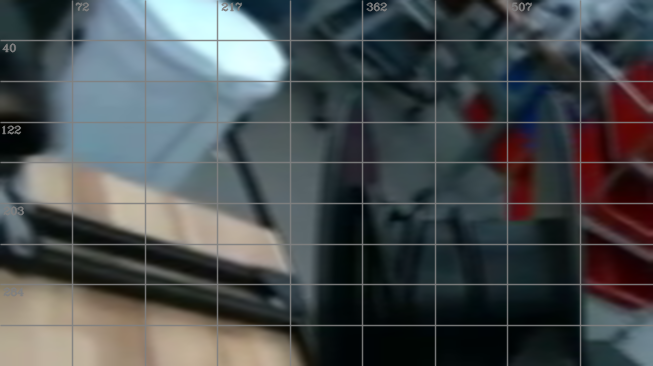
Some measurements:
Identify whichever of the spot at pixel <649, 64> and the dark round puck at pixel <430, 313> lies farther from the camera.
the spot at pixel <649, 64>

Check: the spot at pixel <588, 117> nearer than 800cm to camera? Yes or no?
yes

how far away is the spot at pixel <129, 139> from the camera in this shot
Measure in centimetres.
about 194cm

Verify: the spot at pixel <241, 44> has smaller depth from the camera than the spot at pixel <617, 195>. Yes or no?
yes

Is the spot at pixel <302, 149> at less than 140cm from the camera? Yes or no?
no

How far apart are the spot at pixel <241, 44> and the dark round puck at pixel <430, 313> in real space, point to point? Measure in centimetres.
about 188cm

